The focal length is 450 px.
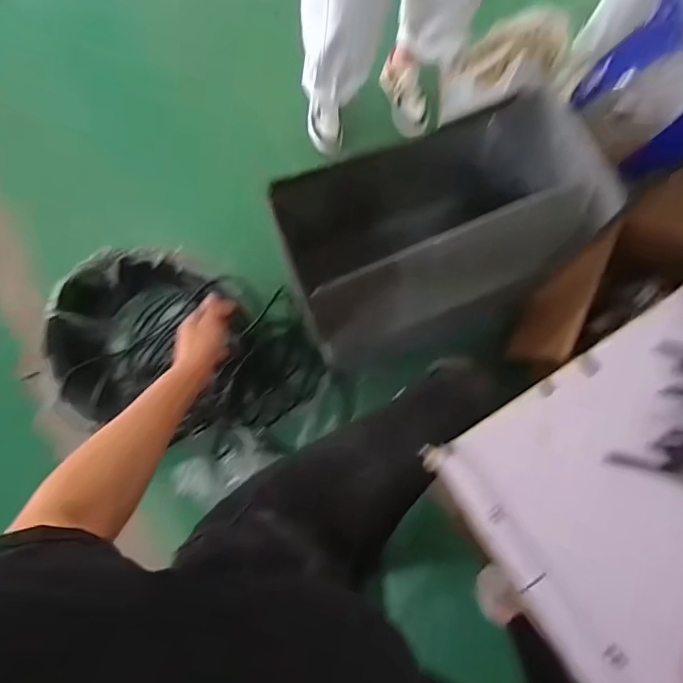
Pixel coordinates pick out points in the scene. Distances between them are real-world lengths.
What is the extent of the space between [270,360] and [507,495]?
0.805 m

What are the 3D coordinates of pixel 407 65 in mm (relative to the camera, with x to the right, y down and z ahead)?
(186, -782, 1277)

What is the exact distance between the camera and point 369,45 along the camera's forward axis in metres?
1.020

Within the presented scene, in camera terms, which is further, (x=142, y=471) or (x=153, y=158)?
(x=153, y=158)

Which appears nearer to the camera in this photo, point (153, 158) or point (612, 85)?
point (612, 85)

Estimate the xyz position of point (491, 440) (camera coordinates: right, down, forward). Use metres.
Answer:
(0.149, 0.099, 0.457)

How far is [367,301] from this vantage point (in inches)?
32.07

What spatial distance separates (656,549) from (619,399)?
0.141 m

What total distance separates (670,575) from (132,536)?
101.4 centimetres

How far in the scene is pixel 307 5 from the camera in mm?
953

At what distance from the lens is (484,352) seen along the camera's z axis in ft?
3.967

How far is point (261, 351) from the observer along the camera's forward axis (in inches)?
45.52

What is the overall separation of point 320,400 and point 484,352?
0.452 m

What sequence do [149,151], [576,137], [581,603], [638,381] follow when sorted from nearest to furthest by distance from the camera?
1. [581,603]
2. [638,381]
3. [576,137]
4. [149,151]

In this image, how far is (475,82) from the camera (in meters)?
1.072

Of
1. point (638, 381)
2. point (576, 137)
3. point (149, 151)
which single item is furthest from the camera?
point (149, 151)

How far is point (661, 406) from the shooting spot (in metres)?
0.460

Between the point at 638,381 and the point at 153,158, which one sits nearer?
the point at 638,381

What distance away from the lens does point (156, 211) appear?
2161mm

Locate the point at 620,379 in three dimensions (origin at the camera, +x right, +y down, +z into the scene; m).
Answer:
(0.282, 0.039, 0.468)

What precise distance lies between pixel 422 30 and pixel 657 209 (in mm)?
695

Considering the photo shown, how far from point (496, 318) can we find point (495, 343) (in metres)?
0.068

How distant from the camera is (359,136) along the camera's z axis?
139.7cm
